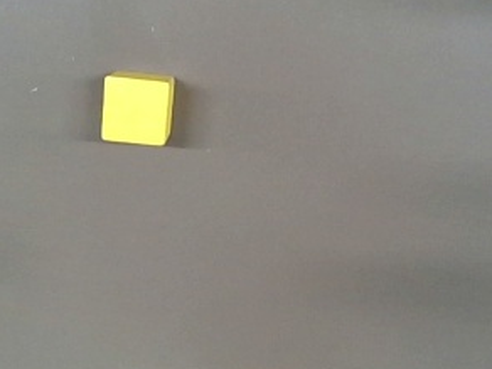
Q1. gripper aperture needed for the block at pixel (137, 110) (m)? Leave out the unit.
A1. 0.056

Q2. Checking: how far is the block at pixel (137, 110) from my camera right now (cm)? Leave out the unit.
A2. 49.5

